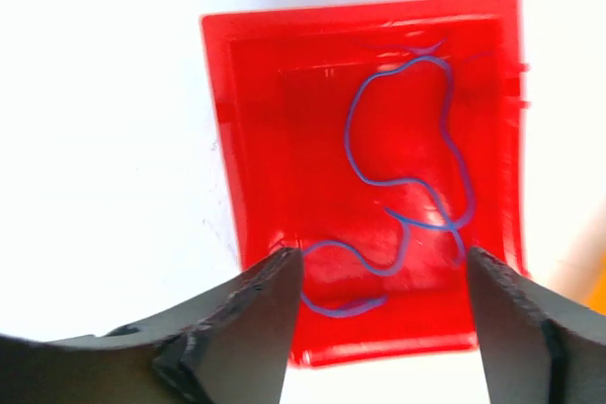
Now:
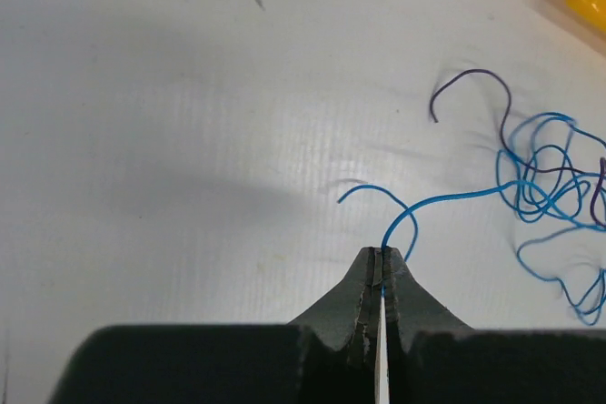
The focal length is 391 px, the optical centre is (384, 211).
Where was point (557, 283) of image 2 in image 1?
out of view
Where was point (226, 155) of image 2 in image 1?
out of view
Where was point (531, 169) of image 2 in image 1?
out of view
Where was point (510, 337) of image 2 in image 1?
on the gripper
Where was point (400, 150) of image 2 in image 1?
out of view
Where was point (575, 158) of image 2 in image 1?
out of view
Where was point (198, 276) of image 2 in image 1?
out of view
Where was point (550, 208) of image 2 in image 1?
out of view
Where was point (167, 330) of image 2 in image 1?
on the gripper
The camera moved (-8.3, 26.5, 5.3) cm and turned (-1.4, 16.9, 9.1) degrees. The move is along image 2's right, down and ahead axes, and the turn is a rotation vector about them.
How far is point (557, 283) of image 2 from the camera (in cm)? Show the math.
Match in image 1: out of view, so can't triangulate
Estimated depth ~ 30.0 cm
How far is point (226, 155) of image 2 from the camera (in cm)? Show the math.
Match in image 1: out of view, so can't triangulate
Estimated depth ~ 20.2 cm
